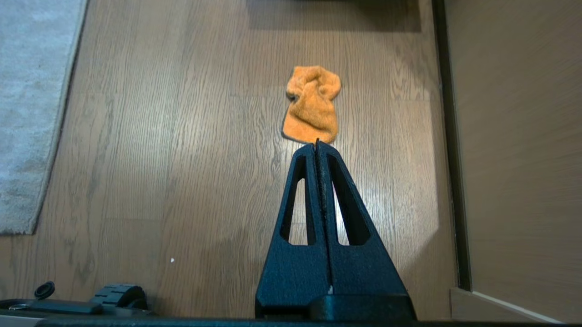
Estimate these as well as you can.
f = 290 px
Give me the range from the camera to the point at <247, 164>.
About 66.1 centimetres from the camera.

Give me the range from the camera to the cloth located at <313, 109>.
About 65.0 centimetres from the camera.

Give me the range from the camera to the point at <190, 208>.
About 64.1 centimetres from the camera.

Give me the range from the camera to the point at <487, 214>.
About 52.0 centimetres from the camera.

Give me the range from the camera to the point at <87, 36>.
About 74.3 centimetres from the camera.

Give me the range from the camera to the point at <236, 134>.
About 67.8 centimetres from the camera.

